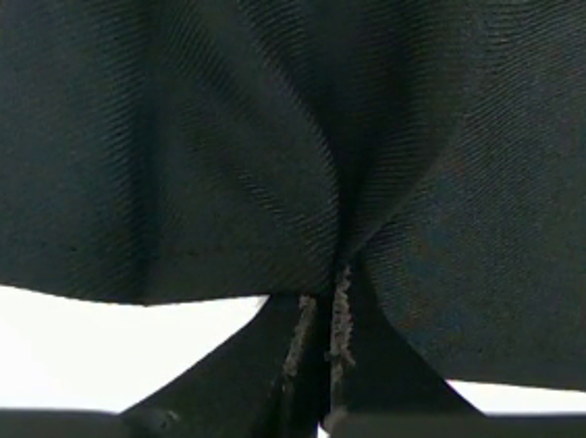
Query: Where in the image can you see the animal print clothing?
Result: I can't find the animal print clothing in this picture.
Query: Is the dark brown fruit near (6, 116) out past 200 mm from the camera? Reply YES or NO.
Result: There isn't a dark brown fruit in this view.
Query: Can the camera see the clothing right now? Reply YES or NO.
Result: YES
